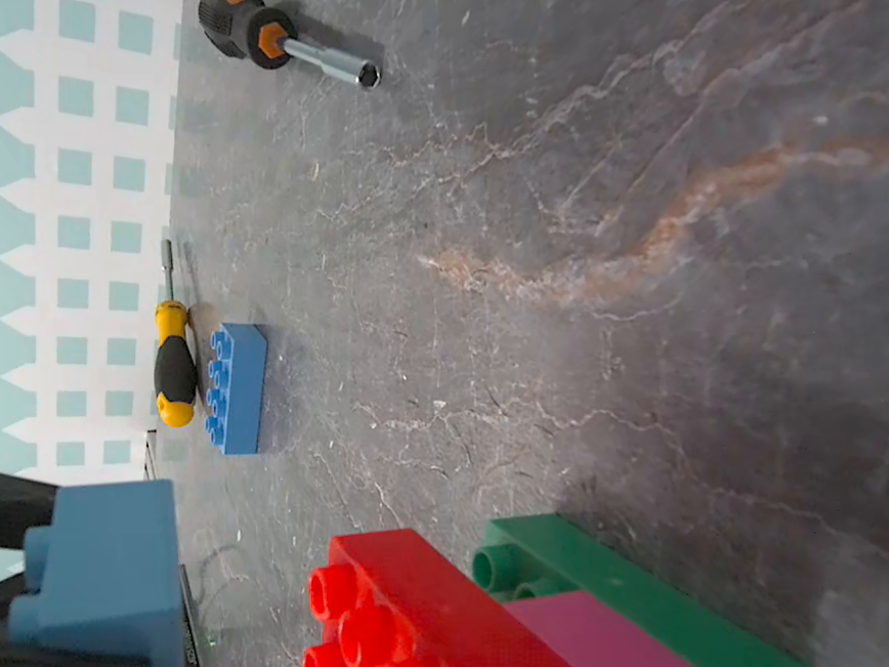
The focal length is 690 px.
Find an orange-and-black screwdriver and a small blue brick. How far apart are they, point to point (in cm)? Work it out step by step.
Orange-and-black screwdriver: pixel (243, 24), depth ≈ 33.4 cm
Small blue brick: pixel (99, 561), depth ≈ 10.5 cm
Gap in the image plane ≈ 19.7 cm
Depth gap = 33.4 - 10.5 = 22.9 cm
Distance = √(gap in the image plane² + depth gap²) = √(19.7² + 22.9²) = 30.2 cm
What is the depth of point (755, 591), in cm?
12.0
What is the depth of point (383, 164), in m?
0.252
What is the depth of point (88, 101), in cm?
65.8
